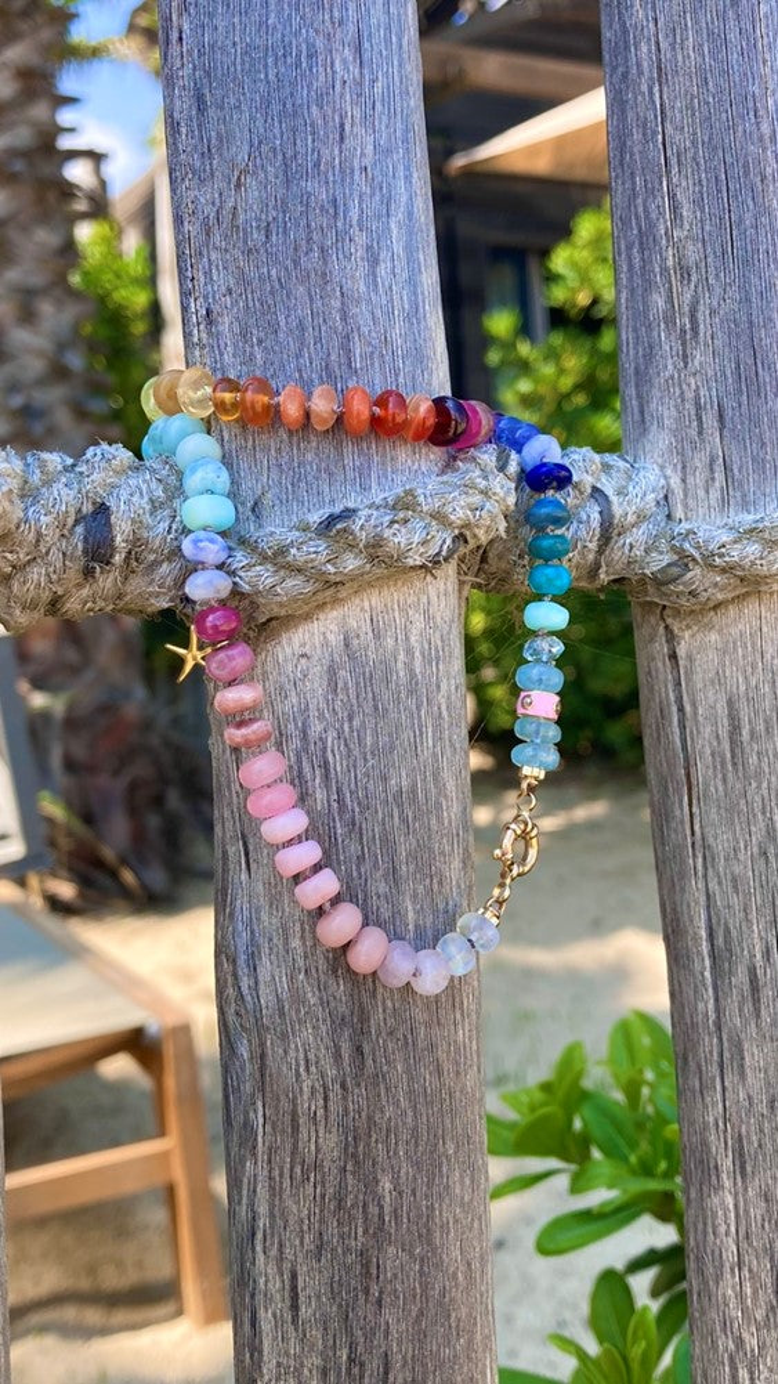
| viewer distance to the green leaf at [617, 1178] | 85.7 cm |
